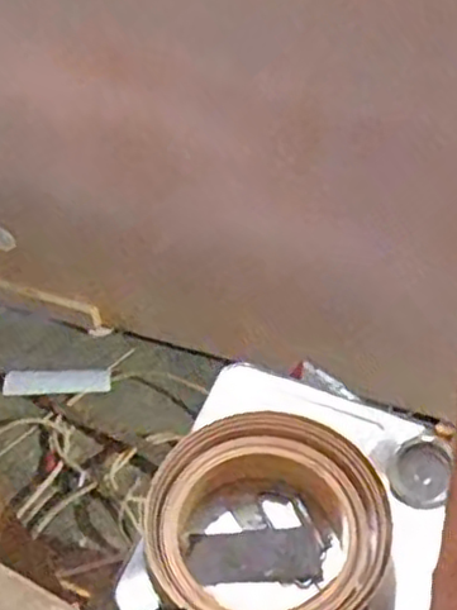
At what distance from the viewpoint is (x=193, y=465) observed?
0.621m

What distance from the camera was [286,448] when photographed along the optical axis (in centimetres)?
63.2

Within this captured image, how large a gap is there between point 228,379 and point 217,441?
3.36 inches

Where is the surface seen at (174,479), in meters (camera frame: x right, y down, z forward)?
(-0.041, 0.132, 0.614)

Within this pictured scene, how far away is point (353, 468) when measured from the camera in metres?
0.627

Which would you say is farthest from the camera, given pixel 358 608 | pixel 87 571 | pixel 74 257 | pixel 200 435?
pixel 74 257

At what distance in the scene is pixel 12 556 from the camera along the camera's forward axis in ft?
4.270

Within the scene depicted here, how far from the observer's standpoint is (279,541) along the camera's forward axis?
62.1 centimetres

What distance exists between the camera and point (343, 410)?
2.256ft

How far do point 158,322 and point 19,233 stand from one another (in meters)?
0.299

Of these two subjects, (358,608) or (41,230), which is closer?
(358,608)

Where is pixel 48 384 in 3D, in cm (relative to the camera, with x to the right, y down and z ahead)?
(-33.1, 14.8, 151.3)

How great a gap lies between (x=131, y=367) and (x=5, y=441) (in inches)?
10.21

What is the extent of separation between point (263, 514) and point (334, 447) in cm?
7.8

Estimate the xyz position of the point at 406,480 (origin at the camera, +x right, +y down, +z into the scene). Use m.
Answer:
(0.145, 0.143, 0.653)

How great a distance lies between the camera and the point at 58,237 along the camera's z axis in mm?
1409

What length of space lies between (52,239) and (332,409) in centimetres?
85.4

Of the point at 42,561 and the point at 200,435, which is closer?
the point at 200,435

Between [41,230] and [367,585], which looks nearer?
[367,585]

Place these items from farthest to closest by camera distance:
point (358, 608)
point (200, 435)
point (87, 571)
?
point (87, 571) → point (200, 435) → point (358, 608)

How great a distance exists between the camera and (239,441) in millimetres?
633

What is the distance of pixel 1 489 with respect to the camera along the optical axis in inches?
54.68

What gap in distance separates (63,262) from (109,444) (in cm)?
33.7
